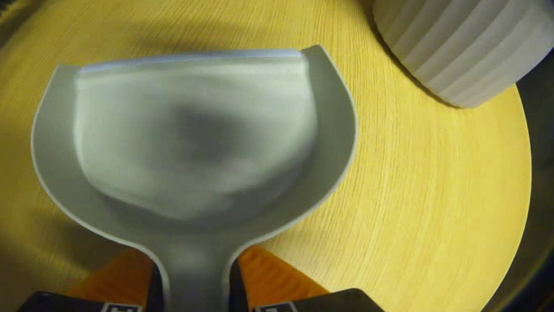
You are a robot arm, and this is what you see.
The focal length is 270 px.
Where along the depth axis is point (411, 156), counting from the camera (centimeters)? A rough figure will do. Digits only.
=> 20
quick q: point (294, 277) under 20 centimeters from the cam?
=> Yes
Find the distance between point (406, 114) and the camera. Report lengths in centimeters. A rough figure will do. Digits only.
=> 21
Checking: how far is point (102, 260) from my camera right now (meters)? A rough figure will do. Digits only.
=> 0.13
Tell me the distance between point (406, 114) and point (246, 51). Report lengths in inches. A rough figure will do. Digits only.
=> 6
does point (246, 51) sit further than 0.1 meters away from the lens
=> Yes
